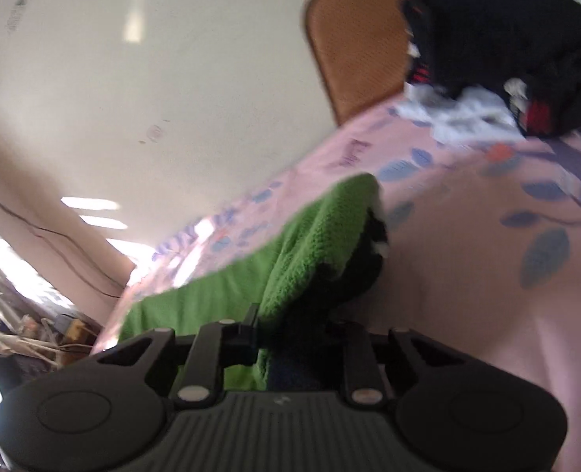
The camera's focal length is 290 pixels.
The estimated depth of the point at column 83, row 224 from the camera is 67.5 centimetres.
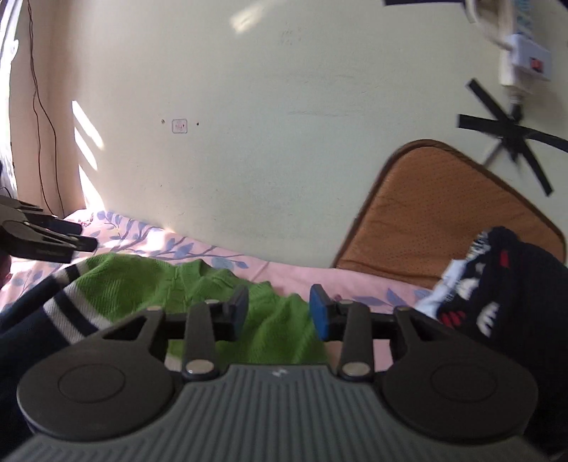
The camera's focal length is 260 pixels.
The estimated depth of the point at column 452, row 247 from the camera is 29.3 centimetres.
